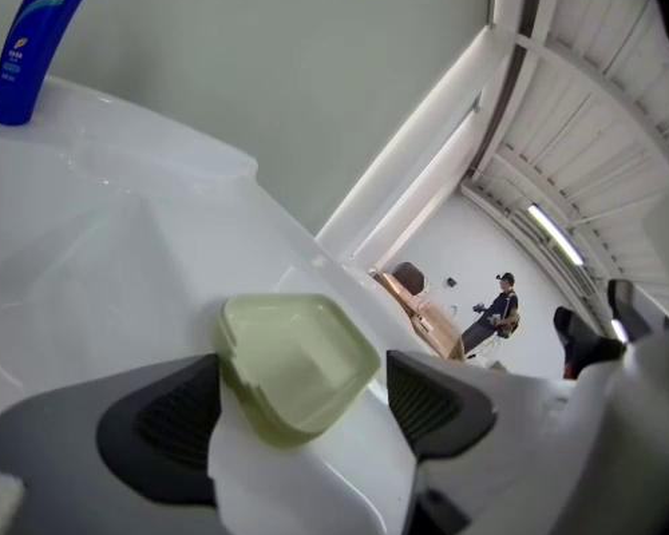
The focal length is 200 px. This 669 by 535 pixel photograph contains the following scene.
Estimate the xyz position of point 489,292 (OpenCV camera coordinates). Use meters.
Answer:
(2.670, 0.437, 3.132)

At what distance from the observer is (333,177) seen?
0.823 metres

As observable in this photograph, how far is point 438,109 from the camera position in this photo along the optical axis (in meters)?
0.871

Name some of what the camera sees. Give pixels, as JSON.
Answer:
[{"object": "pale green soap dish", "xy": [295, 367]}, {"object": "blue bottle", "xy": [40, 27]}]

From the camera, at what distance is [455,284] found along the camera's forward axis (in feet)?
10.927

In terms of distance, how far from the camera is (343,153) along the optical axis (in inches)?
29.29

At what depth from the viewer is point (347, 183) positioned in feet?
3.120

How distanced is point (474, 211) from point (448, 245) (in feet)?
2.494

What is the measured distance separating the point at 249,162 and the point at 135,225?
267mm

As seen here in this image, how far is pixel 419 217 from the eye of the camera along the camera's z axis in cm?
240.9

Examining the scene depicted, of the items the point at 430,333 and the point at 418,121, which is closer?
the point at 418,121

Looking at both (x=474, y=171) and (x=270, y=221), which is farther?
(x=474, y=171)

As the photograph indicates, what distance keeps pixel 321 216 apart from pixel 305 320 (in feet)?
2.957

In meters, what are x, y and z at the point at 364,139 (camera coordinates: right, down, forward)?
(0.142, -0.541, 0.775)

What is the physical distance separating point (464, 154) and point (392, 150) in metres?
1.357

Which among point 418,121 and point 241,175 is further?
point 418,121

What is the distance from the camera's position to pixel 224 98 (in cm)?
29.5

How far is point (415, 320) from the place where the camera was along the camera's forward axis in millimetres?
1787
